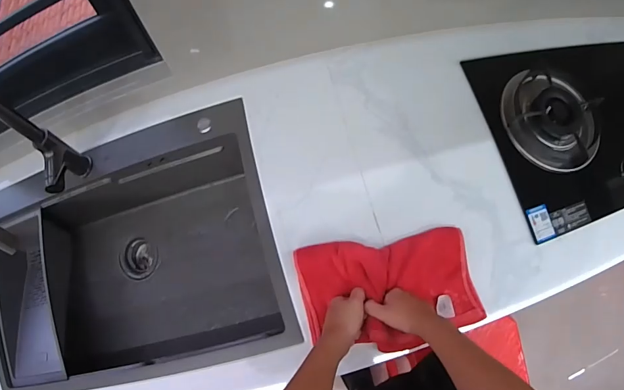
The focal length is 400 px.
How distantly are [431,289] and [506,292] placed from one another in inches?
5.69

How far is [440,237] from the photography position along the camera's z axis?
68.2 centimetres

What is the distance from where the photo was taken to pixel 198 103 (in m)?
0.799

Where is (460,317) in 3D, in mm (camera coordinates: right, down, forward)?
(239, 204, 609)

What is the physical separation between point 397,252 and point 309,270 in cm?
15.0

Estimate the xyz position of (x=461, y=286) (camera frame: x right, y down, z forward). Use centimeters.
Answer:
(24.9, 15.6, 63.6)

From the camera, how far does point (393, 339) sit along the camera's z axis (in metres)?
0.602

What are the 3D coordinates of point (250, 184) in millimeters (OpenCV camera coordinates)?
(-114, -18, 742)

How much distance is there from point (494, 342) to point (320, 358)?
2.080 ft

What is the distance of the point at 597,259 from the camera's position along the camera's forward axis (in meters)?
0.643

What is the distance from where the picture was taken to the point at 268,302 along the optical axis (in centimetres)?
87.6

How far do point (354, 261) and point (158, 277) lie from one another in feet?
1.810

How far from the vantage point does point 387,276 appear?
25.20 inches

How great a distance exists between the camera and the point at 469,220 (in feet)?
2.247

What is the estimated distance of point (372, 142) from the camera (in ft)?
2.404

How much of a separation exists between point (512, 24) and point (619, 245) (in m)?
0.588

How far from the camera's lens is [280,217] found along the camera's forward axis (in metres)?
0.706
